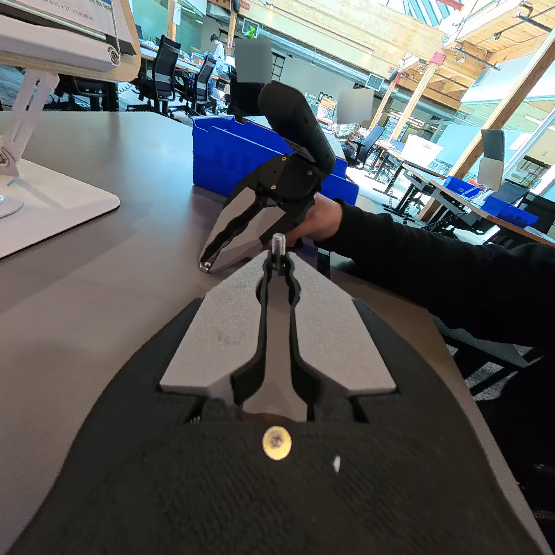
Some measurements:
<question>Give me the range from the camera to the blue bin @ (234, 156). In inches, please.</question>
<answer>~15.1 in</answer>
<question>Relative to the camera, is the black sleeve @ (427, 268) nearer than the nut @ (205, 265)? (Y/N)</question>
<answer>N</answer>
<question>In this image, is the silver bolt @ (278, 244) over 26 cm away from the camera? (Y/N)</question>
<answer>N</answer>
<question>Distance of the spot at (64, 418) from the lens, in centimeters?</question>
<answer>~13.4 cm</answer>
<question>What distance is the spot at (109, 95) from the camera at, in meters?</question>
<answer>~0.640 m</answer>
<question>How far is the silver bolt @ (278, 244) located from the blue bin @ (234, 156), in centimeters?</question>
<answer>~31.3 cm</answer>
